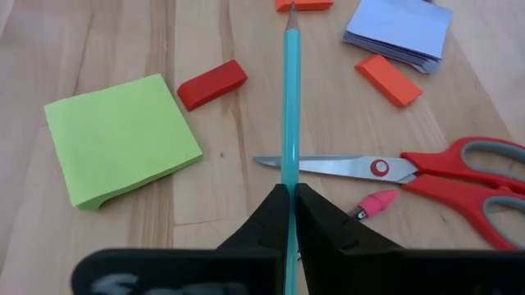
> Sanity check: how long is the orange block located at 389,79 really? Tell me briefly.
Maybe 4.8 cm.
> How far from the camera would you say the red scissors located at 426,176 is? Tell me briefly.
Looks like 16.4 cm.
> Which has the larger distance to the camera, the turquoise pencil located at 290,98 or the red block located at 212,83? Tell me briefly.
It's the red block.
